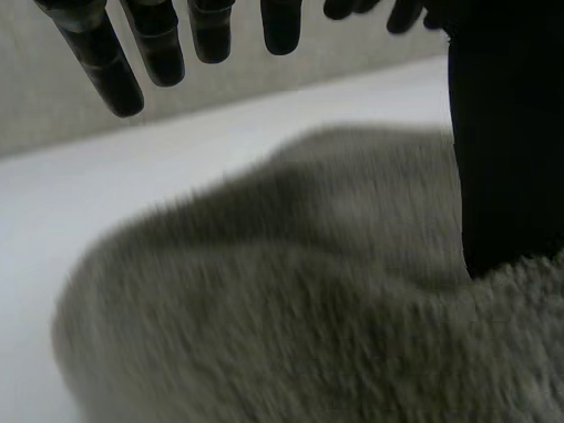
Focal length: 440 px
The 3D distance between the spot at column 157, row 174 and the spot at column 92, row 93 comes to 196 millimeters.
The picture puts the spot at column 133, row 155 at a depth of 517 millimeters.
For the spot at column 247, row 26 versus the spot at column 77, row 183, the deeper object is the spot at column 247, row 26.
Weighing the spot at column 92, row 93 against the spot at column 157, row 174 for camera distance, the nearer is the spot at column 157, row 174.
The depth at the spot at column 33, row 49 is 527 millimeters.
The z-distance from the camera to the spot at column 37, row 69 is 535 millimeters.
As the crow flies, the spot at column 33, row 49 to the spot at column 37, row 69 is 22 millimeters.
